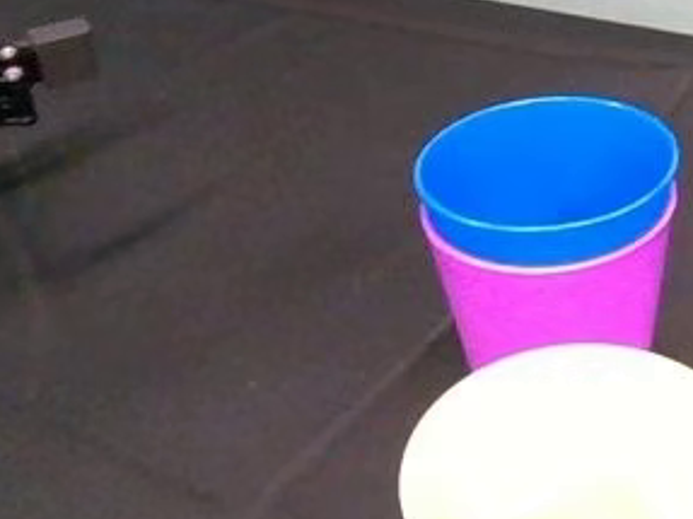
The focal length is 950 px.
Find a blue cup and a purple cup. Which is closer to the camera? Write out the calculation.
Blue cup: pixel (537, 179), depth ≈ 26.5 cm
Purple cup: pixel (602, 300), depth ≈ 22.5 cm
Compare the depths: 22.5 < 26.5
Answer: purple cup
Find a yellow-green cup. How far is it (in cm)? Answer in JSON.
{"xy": [585, 476], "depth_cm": 19.9}
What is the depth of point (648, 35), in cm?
49.6
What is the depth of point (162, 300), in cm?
36.3
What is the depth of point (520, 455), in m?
0.193
